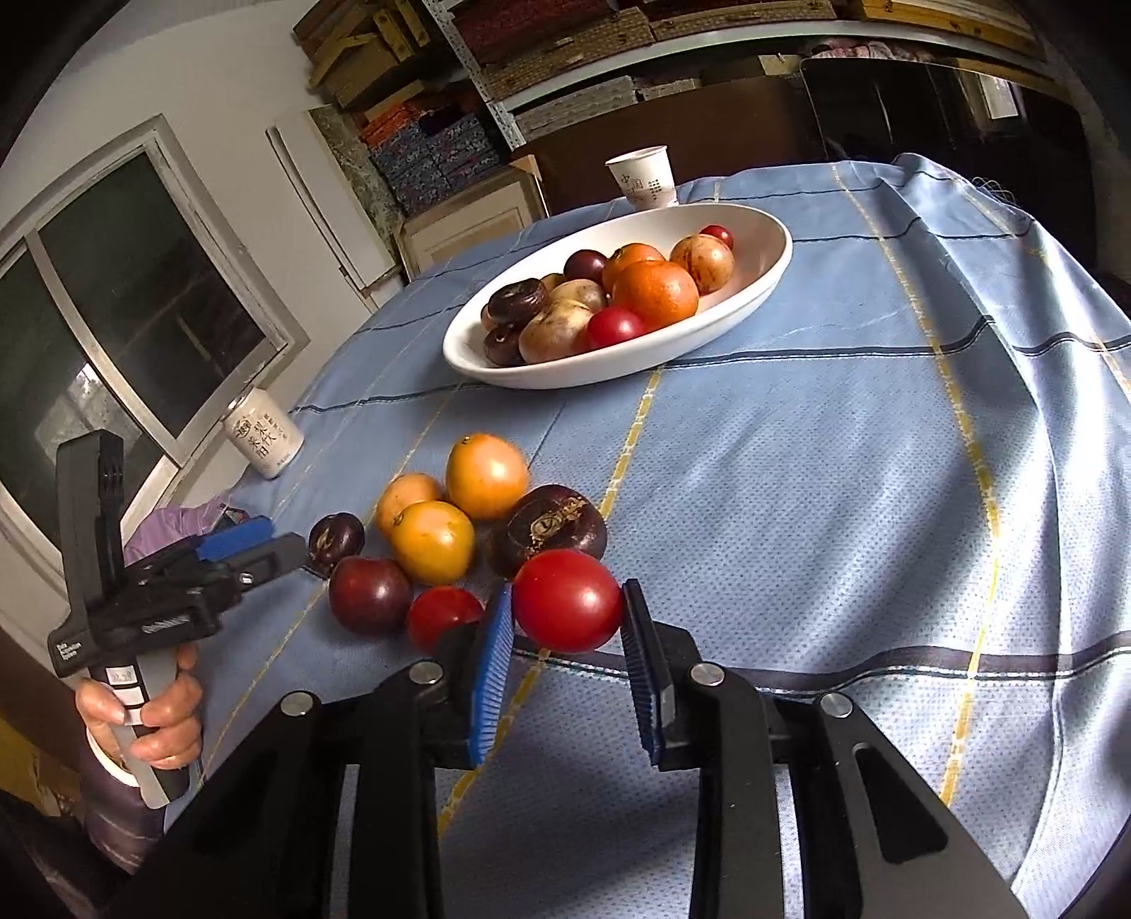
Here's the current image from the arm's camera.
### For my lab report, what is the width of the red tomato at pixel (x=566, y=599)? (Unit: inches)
1.2 inches

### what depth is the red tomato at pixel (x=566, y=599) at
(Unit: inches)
4.3 inches

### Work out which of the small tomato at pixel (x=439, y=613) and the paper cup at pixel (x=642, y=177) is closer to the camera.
the small tomato

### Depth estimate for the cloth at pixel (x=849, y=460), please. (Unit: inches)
5.8 inches

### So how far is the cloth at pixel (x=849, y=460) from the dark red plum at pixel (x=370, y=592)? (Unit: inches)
8.0 inches

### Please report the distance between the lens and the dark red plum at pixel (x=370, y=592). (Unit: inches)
6.5 inches

